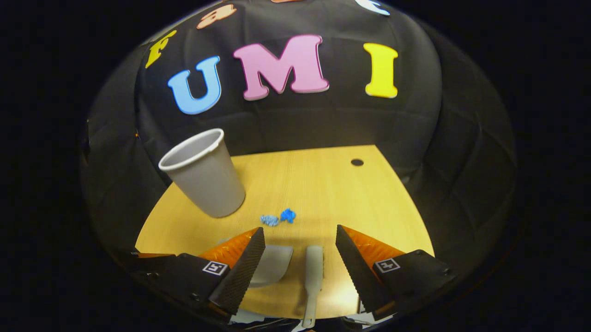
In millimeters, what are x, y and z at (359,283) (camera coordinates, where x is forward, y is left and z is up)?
(68, -44, -75)

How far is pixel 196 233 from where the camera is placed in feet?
1.204

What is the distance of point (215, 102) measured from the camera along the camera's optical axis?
0.460 m

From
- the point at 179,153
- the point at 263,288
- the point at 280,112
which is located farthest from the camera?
the point at 280,112

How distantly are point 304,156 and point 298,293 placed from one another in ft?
1.750

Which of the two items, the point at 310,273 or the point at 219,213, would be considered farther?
the point at 219,213

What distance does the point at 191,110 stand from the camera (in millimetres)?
480

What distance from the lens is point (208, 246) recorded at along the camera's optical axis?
0.328 metres

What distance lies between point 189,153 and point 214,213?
0.728ft

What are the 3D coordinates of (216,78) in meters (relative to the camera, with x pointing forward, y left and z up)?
(0.377, 0.272, 0.419)

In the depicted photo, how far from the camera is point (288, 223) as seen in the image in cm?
36.6

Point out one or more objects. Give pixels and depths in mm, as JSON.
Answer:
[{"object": "slim grey broom", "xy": [313, 272], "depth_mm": 239}]

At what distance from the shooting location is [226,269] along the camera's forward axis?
0.066 meters

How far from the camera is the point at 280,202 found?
16.90 inches

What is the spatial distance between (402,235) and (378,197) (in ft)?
0.477

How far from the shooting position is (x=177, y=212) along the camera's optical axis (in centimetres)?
44.2

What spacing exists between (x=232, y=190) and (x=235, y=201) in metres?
0.045

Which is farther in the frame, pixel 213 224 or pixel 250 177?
pixel 250 177
